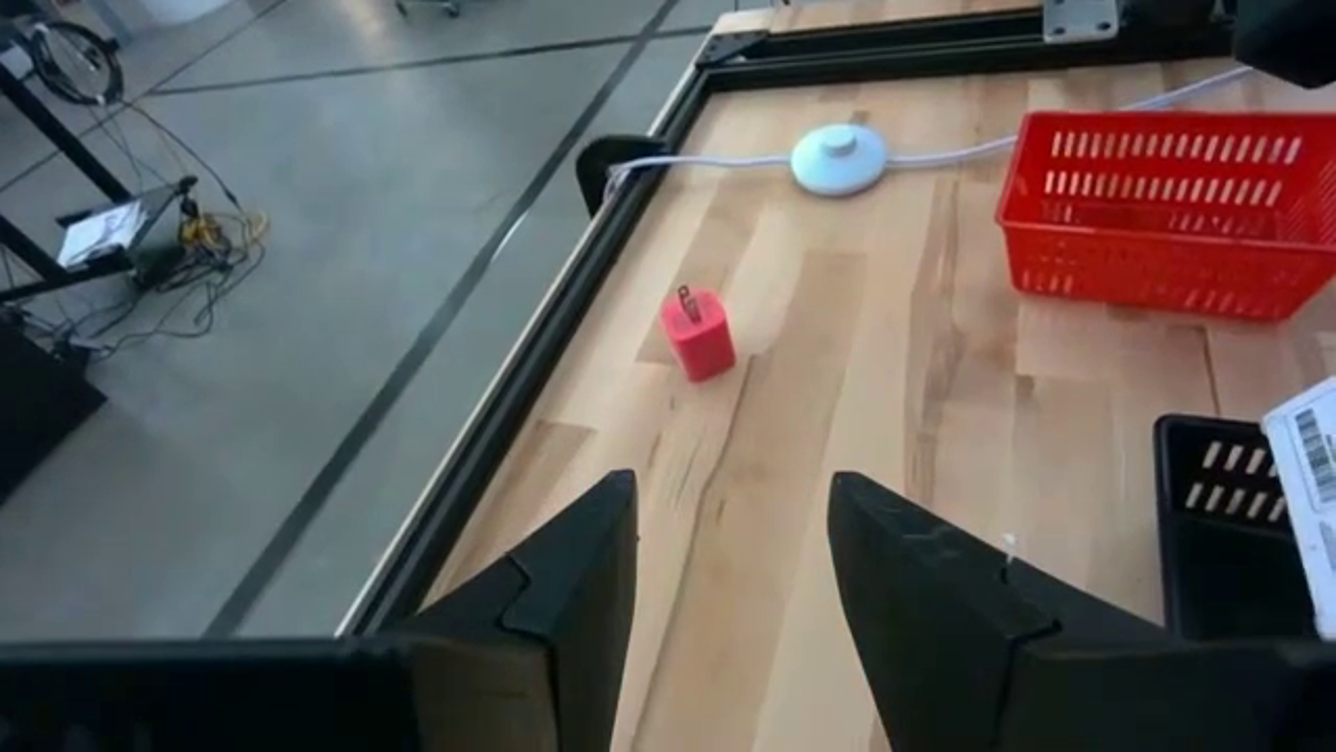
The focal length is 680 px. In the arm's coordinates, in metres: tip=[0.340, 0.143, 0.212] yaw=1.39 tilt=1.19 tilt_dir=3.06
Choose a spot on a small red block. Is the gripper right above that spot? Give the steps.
Small red block: at (700, 333)
Going straight down, the gripper lands: below the image
Offset right in the image ≈ -0.031 m
Offset up in the image ≈ 0.233 m
Image right, in the arm's axes = (cos(yaw), sin(yaw)) = (cos(1.39), sin(1.39)) = (0.180, 0.984)
Image up, in the arm's axes = (-sin(yaw), cos(yaw)) = (-0.984, 0.180)
Move = offset right × image right + offset up × image up = -0.031 × (0.180, 0.984) + 0.233 × (-0.984, 0.180) = (-0.235, 0.011) m
New position = tip + move = (0.340, 0.143) + (-0.235, 0.011) = (0.105, 0.154) m
Length of the move = √((-0.235)² + 0.011²) = 0.235 m
Lined up (within 0.02 m)? 0.235 ≥ 0.02, so no
